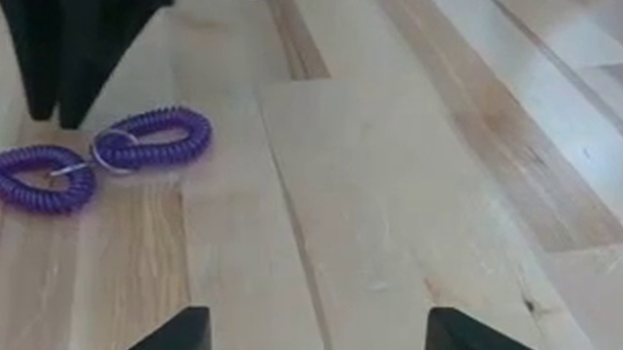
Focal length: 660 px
- pixel column 143, row 110 depth estimate: 0.35 m
- pixel column 49, row 300 distance to camera: 0.24 m
- measured depth of pixel column 422, row 269: 0.26 m
- pixel column 82, row 66 range from camera: 0.30 m
- Euclidean pixel column 422, row 269–pixel column 347, row 19: 0.23 m
